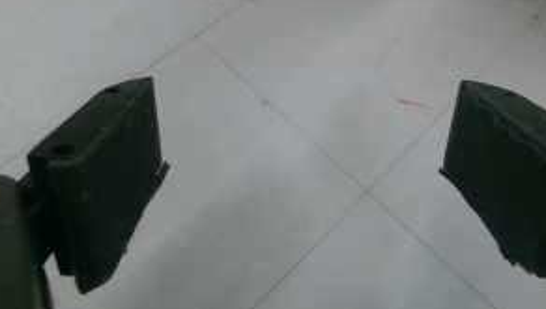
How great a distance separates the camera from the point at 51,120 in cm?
14.6

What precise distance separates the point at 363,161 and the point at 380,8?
75 mm

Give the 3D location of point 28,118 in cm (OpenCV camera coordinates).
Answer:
(-8.8, -1.3, 14.6)

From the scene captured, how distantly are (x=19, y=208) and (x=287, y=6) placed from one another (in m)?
0.138

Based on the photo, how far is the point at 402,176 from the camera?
0.143 metres

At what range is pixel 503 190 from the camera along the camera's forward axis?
80 millimetres

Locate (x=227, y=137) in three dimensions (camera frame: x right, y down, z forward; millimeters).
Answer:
(-16, -6, 146)

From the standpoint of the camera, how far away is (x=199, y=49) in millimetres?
162

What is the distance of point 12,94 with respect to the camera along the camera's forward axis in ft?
0.491

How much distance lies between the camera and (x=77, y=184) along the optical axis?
0.072 metres

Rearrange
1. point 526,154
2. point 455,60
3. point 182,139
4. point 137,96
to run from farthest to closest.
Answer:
point 455,60 → point 182,139 → point 137,96 → point 526,154

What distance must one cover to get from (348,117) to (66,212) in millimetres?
105

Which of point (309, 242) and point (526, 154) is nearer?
point (526, 154)

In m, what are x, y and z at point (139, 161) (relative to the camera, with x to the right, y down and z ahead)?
(-0.031, 0.002, 0.094)

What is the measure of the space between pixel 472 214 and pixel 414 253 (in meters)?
0.026

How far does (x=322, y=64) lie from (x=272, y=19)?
31 mm

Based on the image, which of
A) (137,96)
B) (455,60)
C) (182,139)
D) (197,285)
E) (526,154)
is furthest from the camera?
(455,60)

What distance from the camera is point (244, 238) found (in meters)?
0.131

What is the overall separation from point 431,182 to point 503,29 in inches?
3.35

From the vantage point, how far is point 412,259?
13.1cm

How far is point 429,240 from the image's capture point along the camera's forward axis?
0.134 meters

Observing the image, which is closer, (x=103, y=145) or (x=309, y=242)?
(x=103, y=145)

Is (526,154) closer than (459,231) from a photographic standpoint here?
Yes
